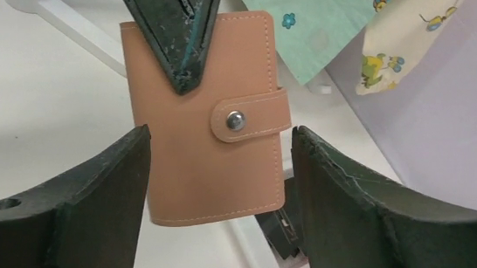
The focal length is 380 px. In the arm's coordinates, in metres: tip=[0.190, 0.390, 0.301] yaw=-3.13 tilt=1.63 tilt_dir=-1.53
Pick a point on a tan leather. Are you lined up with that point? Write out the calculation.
Tan leather: pixel (217, 165)
Going straight down, the gripper lands at: (168, 191)
Offset right in the picture ≈ 0.018 m
Offset up in the picture ≈ 0.012 m
Picture right, in the arm's axes = (cos(yaw), sin(yaw)) = (cos(-3.13), sin(-3.13)) = (-1.000, -0.012)
Picture up, in the arm's axes = (-sin(yaw), cos(yaw)) = (0.012, -1.000)
Move = offset right × picture right + offset up × picture up = 0.018 × (-1.000, -0.012) + 0.012 × (0.012, -1.000) = (-0.018, -0.012) m
New position = tip + move = (0.190, 0.390) + (-0.018, -0.012) = (0.172, 0.378) m
Length of the move = √((-0.018)² + (-0.012)²) = 0.022 m
Lined up (within 0.02 m)? 0.022 ≥ 0.02, so no
